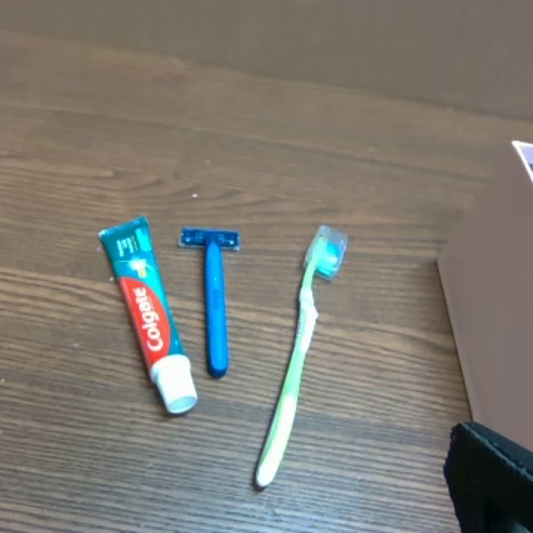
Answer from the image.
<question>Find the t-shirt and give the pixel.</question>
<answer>I can't tell, because I don't see any t-shirt.</answer>
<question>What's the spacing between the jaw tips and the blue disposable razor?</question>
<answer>around 7.7 inches</answer>
